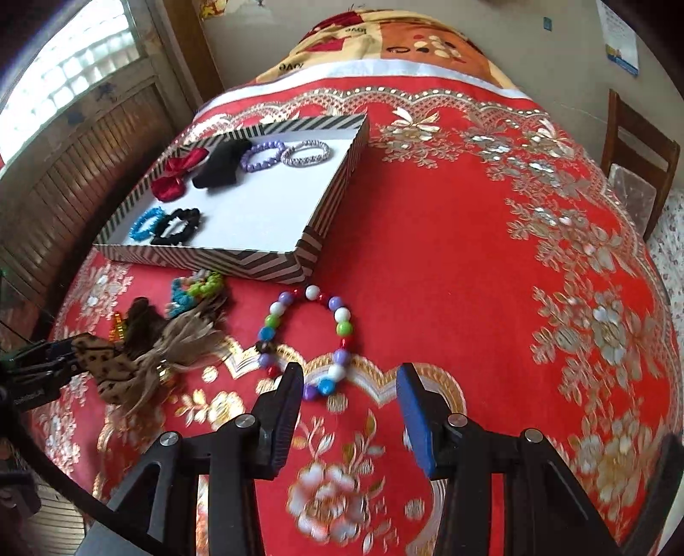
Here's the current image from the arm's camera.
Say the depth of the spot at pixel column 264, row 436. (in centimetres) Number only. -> 7.0
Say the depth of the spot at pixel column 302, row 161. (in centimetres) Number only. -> 25.9
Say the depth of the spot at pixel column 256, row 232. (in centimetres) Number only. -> 21.9
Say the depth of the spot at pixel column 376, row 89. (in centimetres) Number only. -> 32.0
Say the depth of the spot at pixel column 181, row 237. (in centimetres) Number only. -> 22.6
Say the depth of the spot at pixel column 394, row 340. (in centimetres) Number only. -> 15.5
